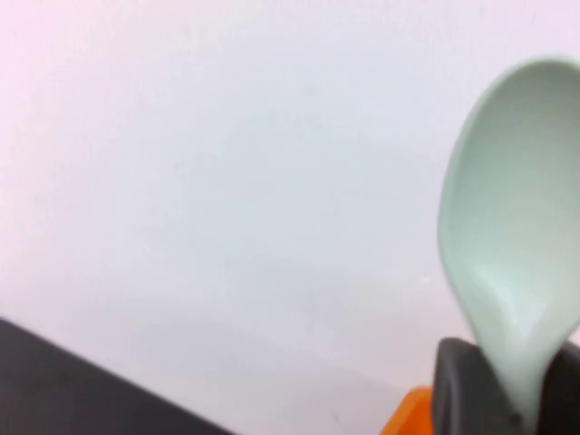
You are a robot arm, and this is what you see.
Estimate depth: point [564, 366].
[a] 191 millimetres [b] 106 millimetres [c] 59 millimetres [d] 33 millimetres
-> [b]
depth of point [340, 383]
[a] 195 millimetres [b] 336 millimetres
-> [b]
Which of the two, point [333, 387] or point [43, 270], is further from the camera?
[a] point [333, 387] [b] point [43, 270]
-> [b]
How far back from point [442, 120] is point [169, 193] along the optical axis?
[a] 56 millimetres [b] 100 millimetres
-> [b]
